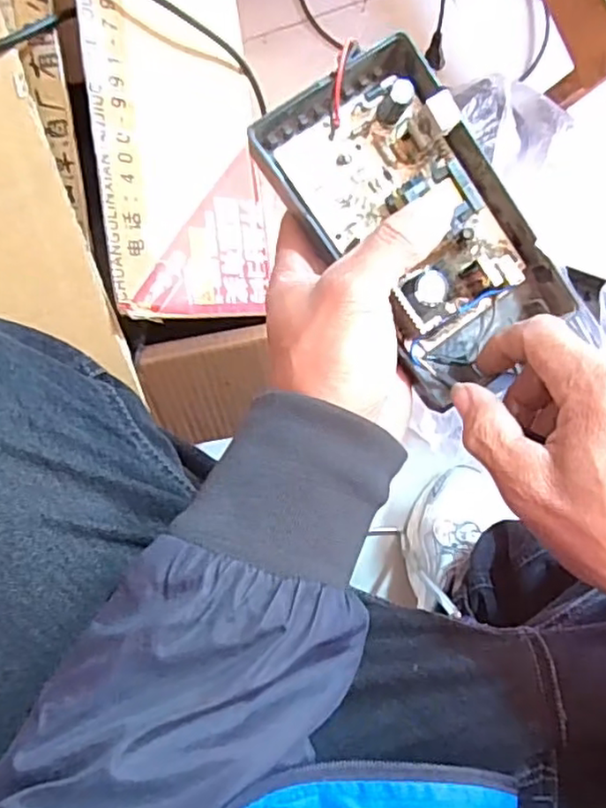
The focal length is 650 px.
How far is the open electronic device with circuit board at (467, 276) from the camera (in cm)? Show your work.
Opposite edges: (295, 95), (494, 381)
Physical size ≈ 17.6 cm
Apparent size = sqrt((494 - 295)^2 + (381 - 95)^2) = 348 px
Distance from the camera = focal length * physical size / apparent size = 650 * 17.6 / 348 = 32.9 cm
